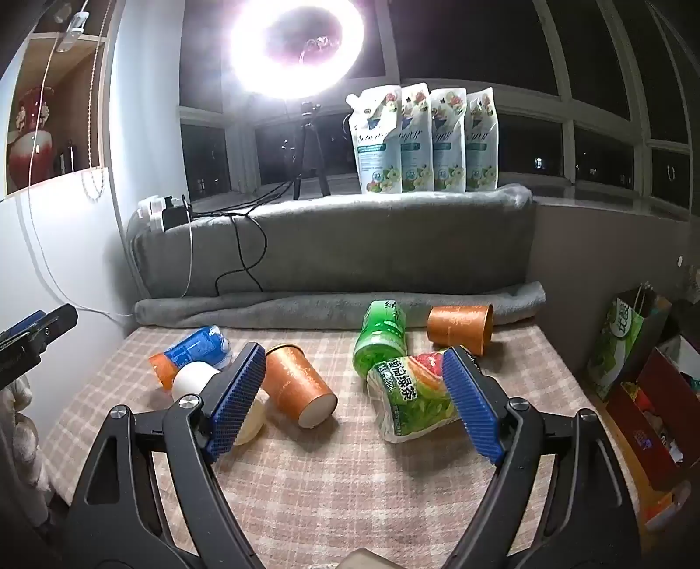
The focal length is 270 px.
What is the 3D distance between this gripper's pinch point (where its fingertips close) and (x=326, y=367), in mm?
245

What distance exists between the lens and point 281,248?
43.9cm

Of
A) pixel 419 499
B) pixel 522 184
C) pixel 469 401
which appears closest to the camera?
pixel 469 401

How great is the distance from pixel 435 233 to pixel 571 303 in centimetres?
34.7

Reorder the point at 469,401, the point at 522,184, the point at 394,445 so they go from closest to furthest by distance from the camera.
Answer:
the point at 469,401
the point at 394,445
the point at 522,184

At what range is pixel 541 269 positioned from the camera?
15.84 inches

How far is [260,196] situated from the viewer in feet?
3.70

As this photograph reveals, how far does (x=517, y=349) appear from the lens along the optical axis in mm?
324

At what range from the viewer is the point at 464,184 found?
0.47m

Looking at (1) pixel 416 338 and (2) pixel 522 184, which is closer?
(1) pixel 416 338

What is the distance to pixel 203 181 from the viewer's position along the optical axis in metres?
0.92

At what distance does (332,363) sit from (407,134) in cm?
42.5

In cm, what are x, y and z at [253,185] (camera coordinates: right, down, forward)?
(-45.7, -42.0, 114.1)

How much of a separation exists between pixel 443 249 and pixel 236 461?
407 millimetres

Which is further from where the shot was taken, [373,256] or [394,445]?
[373,256]

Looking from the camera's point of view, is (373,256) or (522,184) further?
(522,184)

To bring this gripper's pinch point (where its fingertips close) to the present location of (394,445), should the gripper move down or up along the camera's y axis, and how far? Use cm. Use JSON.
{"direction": "down", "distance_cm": 13.2}

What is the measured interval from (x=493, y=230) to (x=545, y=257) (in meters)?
0.13

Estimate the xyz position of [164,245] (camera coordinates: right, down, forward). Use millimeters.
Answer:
(-393, -66, 465)

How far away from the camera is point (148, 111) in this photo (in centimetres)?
48.8

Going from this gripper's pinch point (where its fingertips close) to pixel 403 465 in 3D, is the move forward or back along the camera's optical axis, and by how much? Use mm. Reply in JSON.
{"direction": "forward", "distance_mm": 76}

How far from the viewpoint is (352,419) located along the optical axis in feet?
0.88

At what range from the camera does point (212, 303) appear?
46.7cm

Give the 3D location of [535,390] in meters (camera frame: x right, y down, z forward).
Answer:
(0.225, 0.139, 0.251)

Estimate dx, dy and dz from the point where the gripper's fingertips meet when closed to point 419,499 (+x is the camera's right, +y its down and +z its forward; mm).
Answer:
(57, 156, 38)

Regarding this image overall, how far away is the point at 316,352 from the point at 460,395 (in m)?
0.32

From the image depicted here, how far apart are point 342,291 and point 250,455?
11.78 inches
